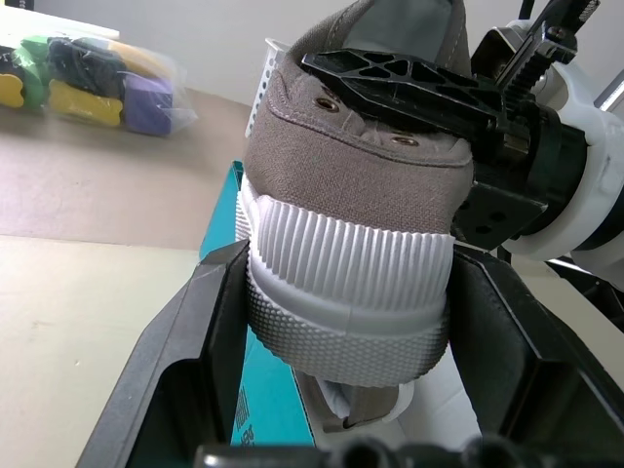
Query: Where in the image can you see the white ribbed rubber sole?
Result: 351,283
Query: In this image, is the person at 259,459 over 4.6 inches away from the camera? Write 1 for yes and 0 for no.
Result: Can't see any person.
